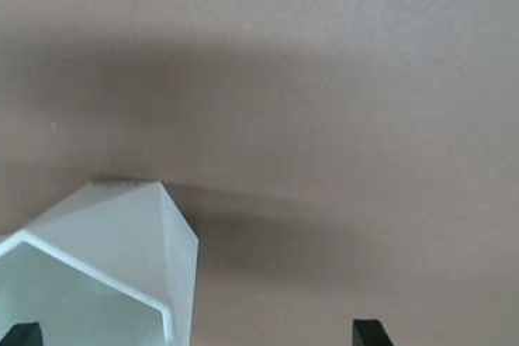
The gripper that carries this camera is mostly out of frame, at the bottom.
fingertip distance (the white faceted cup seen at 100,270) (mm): 40
